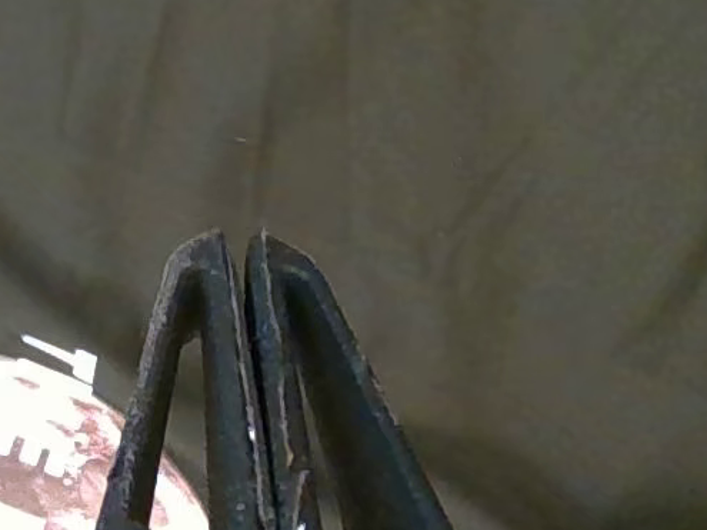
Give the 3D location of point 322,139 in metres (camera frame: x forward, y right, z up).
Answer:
(0.222, -0.009, 0.030)

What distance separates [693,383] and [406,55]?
4.07 inches

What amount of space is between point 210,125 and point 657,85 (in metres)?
0.102

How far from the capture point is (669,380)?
237mm

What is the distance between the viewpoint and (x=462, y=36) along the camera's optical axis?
0.222 meters

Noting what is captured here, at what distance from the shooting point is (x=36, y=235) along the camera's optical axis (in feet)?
0.711

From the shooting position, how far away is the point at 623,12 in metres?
0.225

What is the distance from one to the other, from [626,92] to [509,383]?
7.3cm

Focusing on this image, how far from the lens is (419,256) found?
22.8 centimetres

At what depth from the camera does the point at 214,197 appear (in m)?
0.221

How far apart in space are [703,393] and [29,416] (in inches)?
6.44

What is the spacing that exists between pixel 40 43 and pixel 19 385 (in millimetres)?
85

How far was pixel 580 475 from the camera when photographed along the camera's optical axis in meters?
0.237

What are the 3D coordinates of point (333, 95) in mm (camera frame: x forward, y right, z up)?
(221, -6, 40)

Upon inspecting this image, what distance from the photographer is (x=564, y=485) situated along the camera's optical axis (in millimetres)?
237

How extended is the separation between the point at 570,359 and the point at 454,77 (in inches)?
2.85

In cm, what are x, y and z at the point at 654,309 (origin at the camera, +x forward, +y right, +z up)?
(23.5, 6.8, -1.0)

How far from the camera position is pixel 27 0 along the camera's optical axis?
0.687 ft
